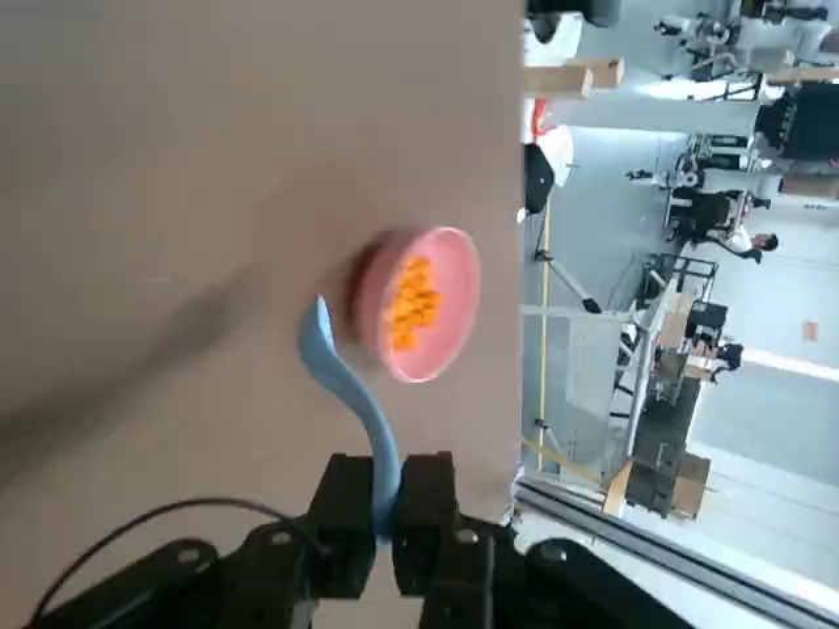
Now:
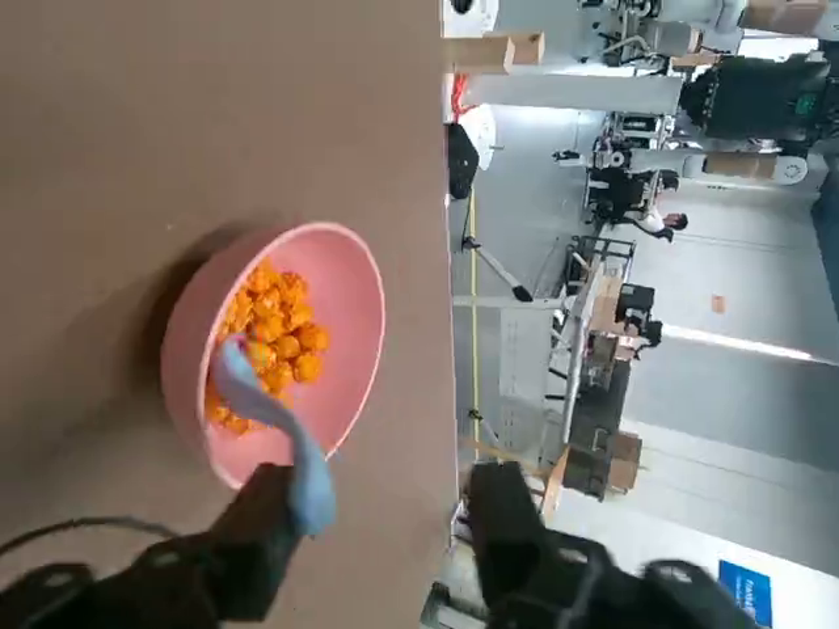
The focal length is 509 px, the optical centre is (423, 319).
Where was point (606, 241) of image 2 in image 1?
[686, 260]
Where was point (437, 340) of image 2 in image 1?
[509, 322]
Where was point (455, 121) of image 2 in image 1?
[534, 142]
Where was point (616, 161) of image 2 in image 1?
[690, 181]
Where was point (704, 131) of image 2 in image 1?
[781, 153]
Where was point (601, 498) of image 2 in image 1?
[664, 515]
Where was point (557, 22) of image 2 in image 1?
[640, 44]
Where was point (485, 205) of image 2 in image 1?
[560, 219]
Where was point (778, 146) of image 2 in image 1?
out of view
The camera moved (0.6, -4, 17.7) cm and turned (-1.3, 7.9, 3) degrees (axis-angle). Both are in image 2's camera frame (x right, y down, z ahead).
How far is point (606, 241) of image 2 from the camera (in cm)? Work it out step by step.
Same point in image 1: (686, 260)
Lens distortion: small
Without the rotation = (686, 260) rotated by (1.3, -7.9, -3) degrees = (600, 241)
Disparity in x = 600 - 606 = -6 px, too small to triangulate
Estimated depth ≈ 687.3 cm
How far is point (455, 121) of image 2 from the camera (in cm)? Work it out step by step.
Same point in image 1: (534, 142)
Lens distortion: small
Without the rotation = (534, 142) rotated by (1.3, -7.9, -3) degrees = (453, 129)
Disparity in y = 129 - 121 = 8 px, too small to triangulate
Estimated depth ≈ 208.8 cm
